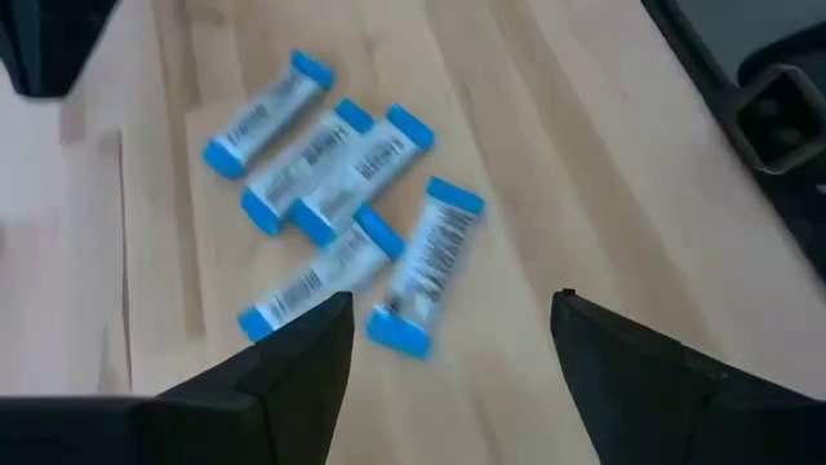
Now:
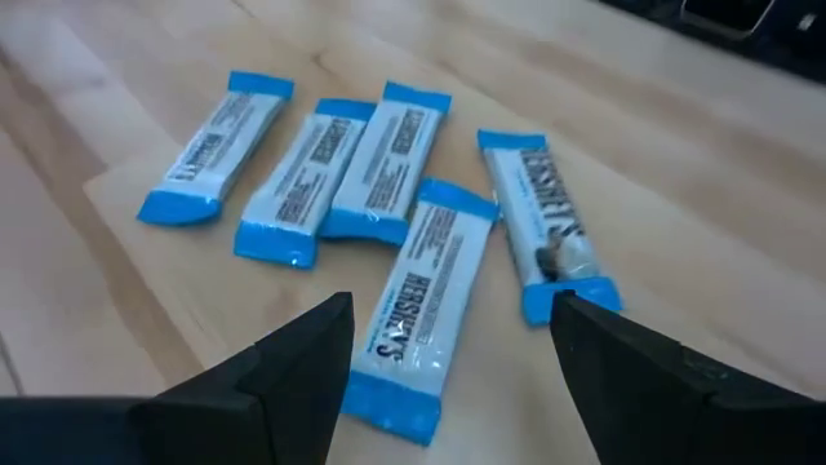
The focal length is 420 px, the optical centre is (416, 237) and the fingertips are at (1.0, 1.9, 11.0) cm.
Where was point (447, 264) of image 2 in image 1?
[336, 277]
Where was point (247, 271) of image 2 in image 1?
[241, 222]
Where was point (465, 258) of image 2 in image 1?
[349, 278]
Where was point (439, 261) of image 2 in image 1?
[334, 273]
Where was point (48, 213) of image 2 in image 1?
[162, 130]
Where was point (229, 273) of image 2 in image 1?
[233, 220]
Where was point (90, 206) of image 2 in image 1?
[184, 134]
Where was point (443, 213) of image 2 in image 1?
[359, 240]
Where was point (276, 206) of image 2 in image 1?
[267, 187]
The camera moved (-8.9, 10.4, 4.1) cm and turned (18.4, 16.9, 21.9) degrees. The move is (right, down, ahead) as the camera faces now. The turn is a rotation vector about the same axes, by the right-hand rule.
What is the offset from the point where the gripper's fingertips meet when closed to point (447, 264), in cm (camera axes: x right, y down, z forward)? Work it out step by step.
Match in image 1: (336, 277)
Lens distortion: small
With the camera's turn undone = (336, 277) rotated by (-18.4, -16.9, -21.9) degrees = (237, 494)
Disparity in y = 494 − 264 = 230 px
Pixels from centre = 494 − 237 = 257 px
Depth = (focal length × move down − pixels from centre × move ahead) / disparity = (420 × 10.4 − 257 × 4.1) / 230 = (4368 − 1053.7) / 230 = 3314.3 / 230 = 14.4 cm
Right of the camera = (x − centre x) × depth / focal length = (447 − 416) × 14.4 / 420 = 1.1 cm
Down from the camera = (y − centre y) × depth / focal length = (264 − 237) × 14.4 / 420 = 0.9 cm
Offset = (right, down, depth) − fingertips = (1.1, 0.9, 14.4) − (1.0, 1.9, 11.0) = (0.1, -1.0, 3.4) cm
Between the fingers? no
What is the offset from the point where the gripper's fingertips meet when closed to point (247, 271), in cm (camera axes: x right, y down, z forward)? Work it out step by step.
Match in image 1: (241, 222)
Lens distortion: small
With the camera's turn undone = (241, 222) rotated by (-18.4, -16.9, -21.9) degrees = (89, 485)
Disparity in y = 485 − 271 = 214 px
Pixels from centre = 485 − 237 = 248 px
Depth = (focal length × move down − pixels from centre × move ahead) / disparity = (420 × 10.4 − 248 × 4.1) / 214 = (4368 − 1016.8) / 214 = 3351.2 / 214 = 15.7 cm
Right of the camera = (x − centre x) × depth / focal length = (247 − 416) × 15.7 / 420 = -6.3 cm
Down from the camera = (y − centre y) × depth / focal length = (271 − 237) × 15.7 / 420 = 1.3 cm
Offset = (right, down, depth) − fingertips = (-6.3, 1.3, 15.7) − (1.0, 1.9, 11.0) = (-7.3, -0.6, 4.7) cm
Between the fingers? no
